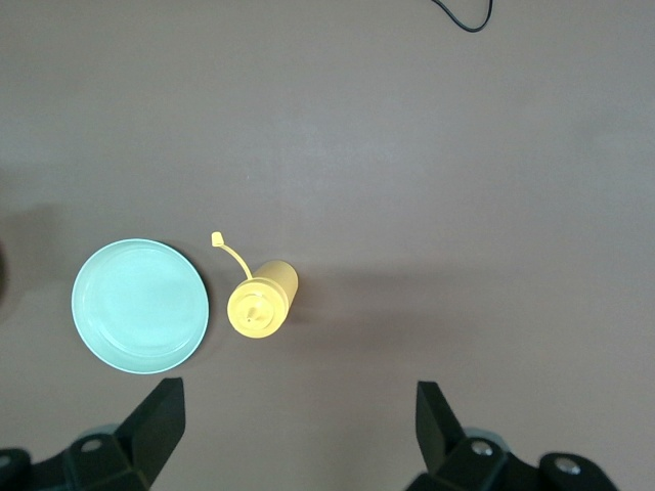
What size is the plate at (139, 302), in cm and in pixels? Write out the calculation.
Real span ≈ 19.7 cm
Opposite edges: (72, 306), (208, 306)
Apparent span = 208 - 72 = 136 px
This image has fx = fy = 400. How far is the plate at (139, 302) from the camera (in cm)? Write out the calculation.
Depth = focal length · real span / apparent span = 400 · 19.7 / 136 = 57.9 cm
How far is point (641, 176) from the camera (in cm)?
55.4
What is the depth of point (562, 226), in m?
0.564
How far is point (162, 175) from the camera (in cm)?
56.9
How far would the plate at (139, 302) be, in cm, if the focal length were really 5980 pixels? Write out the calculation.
Depth = focal length · real span / apparent span = 5980 · 19.7 / 136 = 866.2 cm
